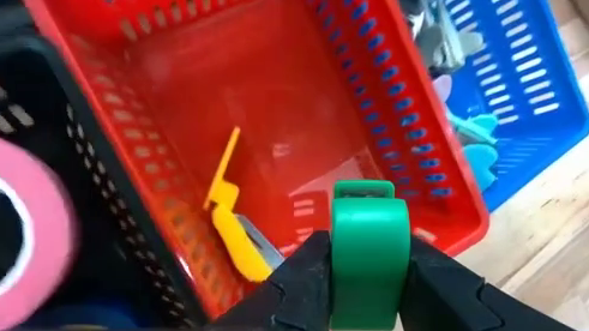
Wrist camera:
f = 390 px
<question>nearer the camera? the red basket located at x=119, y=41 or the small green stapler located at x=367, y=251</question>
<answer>small green stapler</answer>
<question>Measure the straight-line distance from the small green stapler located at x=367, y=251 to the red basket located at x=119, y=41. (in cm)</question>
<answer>14.2</answer>
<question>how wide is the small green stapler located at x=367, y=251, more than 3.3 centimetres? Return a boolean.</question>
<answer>false</answer>
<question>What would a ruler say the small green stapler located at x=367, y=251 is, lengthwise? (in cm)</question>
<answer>3.9</answer>
